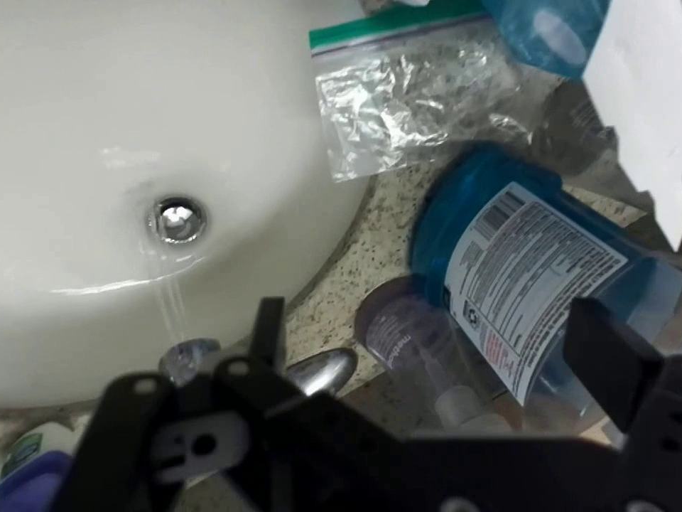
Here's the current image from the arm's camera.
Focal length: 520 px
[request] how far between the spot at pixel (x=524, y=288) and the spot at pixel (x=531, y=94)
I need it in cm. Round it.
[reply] ~15 cm
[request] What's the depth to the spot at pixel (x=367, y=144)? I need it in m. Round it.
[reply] ~0.34 m
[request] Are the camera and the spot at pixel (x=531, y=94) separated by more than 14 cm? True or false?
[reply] true
